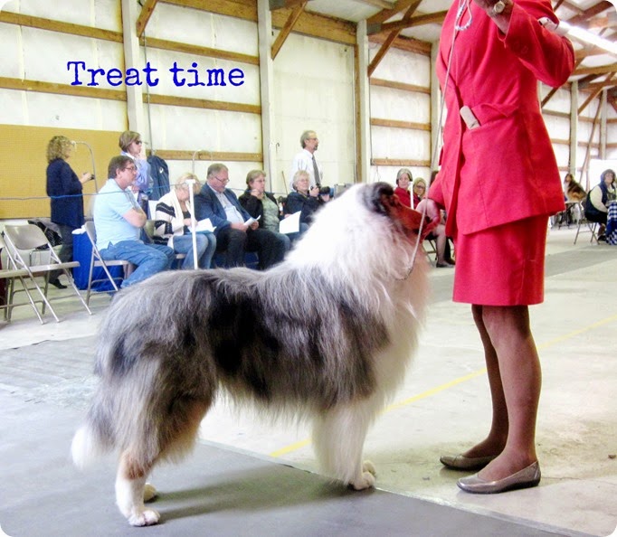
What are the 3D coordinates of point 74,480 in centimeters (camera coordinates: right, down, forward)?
(-90, 81, 240)

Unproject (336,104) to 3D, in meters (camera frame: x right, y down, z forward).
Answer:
(0.65, -3.72, 14.18)

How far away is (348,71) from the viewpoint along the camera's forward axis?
14438 millimetres

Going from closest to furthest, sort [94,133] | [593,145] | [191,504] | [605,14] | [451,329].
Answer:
[191,504] < [451,329] < [94,133] < [605,14] < [593,145]

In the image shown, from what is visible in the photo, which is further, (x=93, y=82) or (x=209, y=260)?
(x=93, y=82)

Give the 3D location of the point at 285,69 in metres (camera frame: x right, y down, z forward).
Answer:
(-0.48, -4.12, 12.91)

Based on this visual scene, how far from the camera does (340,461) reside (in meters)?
2.20

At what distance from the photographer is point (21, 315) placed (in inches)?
257

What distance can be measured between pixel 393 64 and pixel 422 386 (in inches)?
527

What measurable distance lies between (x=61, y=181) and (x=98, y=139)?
2573mm

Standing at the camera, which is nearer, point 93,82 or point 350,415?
point 350,415

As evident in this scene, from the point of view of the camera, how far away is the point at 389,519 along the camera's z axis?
200 cm

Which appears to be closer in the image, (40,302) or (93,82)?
(40,302)

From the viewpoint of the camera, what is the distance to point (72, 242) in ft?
24.8

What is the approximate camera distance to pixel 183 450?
206 cm

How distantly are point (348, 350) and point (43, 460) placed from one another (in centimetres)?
142

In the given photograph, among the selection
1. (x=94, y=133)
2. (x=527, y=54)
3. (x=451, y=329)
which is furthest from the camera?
(x=94, y=133)

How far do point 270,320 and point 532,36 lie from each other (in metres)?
1.19

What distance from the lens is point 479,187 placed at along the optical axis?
6.81 ft

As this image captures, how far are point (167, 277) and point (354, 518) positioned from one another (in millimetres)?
1007

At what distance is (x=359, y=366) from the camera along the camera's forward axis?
2137mm

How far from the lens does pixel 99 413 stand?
81.4 inches

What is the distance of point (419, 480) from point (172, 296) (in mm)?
1138
